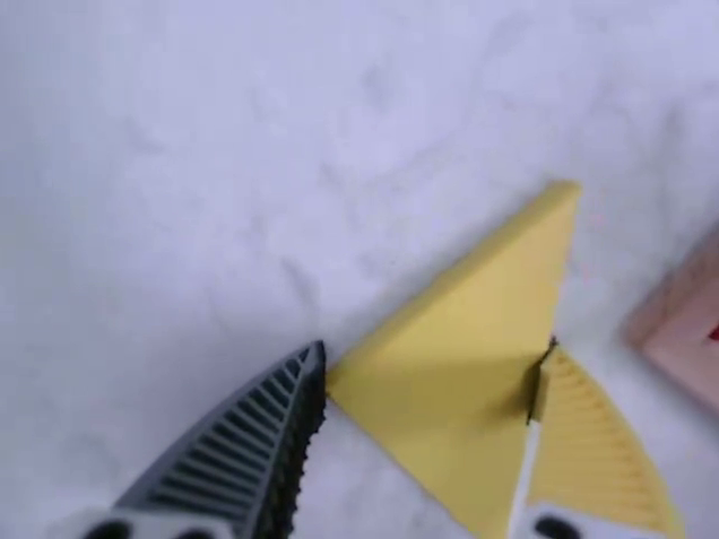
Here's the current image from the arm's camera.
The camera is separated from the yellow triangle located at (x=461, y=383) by eleven centimetres.
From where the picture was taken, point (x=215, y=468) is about nine centimetres away.
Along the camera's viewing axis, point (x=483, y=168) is ten centimetres out.
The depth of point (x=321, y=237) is eleven centimetres.
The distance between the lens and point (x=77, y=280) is twelve centimetres.
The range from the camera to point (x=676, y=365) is eleven centimetres.
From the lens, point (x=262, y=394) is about ten centimetres away.
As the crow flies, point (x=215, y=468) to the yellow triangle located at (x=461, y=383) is five centimetres.
